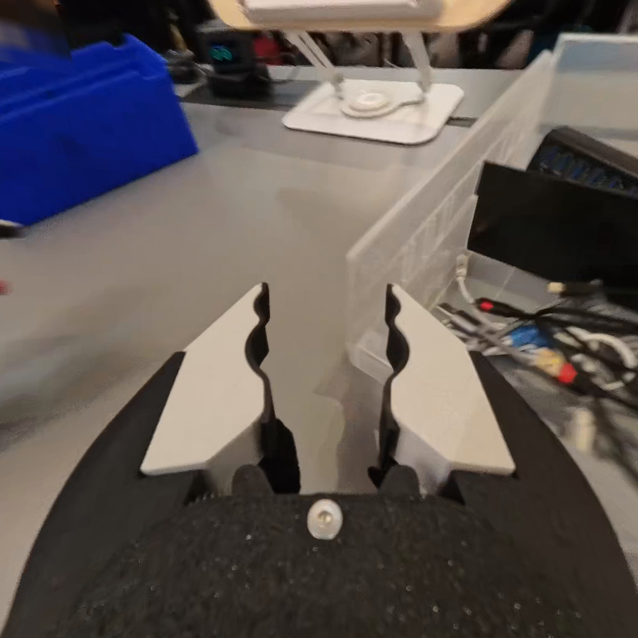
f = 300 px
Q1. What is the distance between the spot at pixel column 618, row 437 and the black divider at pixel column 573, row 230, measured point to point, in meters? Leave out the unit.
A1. 0.123

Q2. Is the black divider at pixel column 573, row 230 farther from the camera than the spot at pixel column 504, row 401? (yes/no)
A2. yes

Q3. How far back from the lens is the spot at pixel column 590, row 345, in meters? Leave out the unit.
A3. 0.167

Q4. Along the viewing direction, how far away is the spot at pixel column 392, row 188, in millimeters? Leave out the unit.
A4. 315

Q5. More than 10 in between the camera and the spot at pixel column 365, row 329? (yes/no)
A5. no

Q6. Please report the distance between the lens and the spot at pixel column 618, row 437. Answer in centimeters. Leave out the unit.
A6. 15.6

